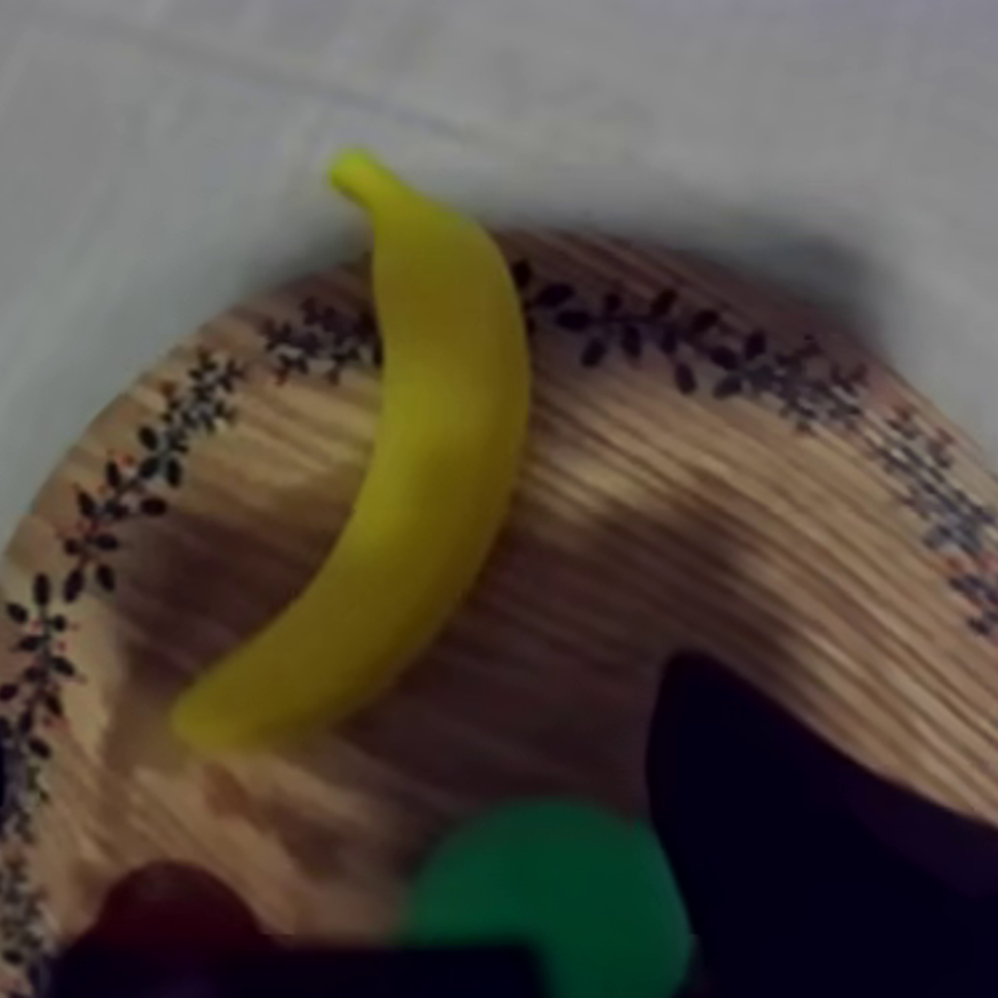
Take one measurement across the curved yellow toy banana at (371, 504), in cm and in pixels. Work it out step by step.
Physical size ≈ 12.5 cm
Endpoints: (304, 734), (456, 214)
Size in pixels = √((456 - 304)² + (734 - 214)²) = 542 px
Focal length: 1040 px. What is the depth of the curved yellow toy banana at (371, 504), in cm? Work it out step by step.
Depth = focal length × physical size / size in pixels = 1040 × 12.5 / 542 = 24.0 cm
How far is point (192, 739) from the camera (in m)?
0.246
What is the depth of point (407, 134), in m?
0.263
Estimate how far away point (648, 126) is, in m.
0.249
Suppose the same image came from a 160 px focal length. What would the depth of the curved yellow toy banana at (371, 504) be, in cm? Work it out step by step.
Depth = focal length × physical size / size in pixels = 160 × 12.5 / 542 = 3.7 cm
